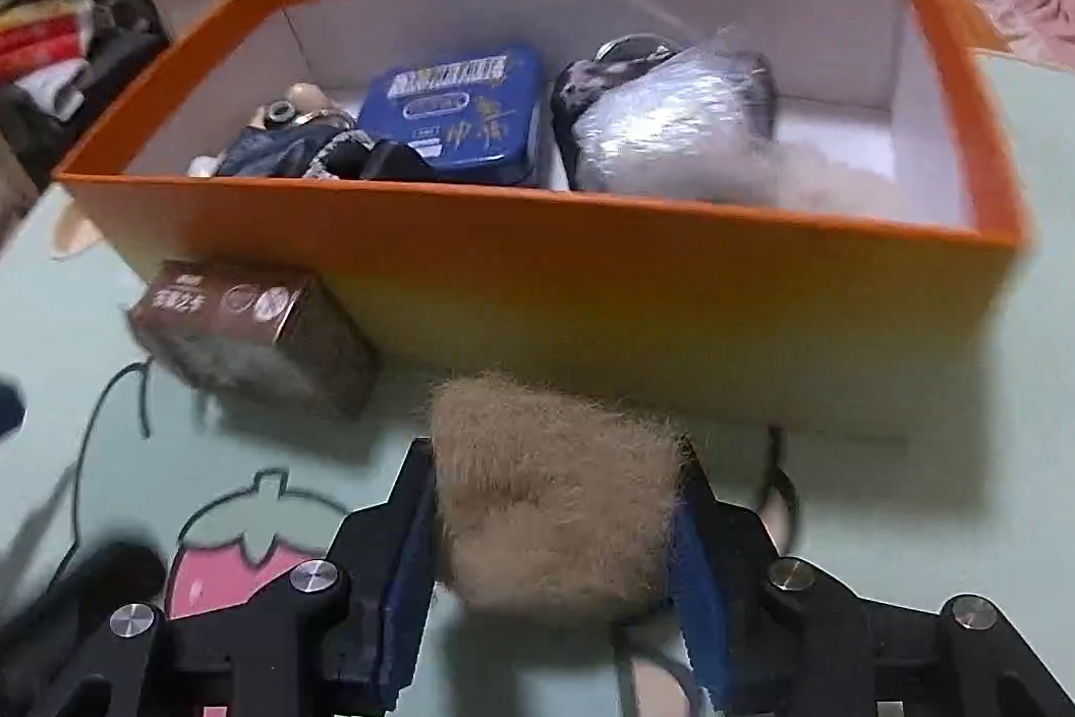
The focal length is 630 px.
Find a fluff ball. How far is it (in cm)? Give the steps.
Pixel: (557, 500)
Edge pixels: (437, 484), (669, 524)
Span in the image = √((669 − 437)² + (524 − 484)²) = 235 px
Physical span ≈ 3.9 cm
Distance from the camera = focal length × physical span ÷ span in the image = 630 × 3.9 ÷ 235 = 10.5 cm
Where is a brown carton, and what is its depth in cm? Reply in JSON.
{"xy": [253, 337], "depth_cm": 12.8}
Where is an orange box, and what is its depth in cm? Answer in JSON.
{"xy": [651, 274], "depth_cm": 10.6}
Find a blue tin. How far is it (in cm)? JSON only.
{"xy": [452, 111], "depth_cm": 19.5}
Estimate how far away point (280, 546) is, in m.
0.14
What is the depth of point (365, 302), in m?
0.14
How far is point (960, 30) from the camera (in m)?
0.11
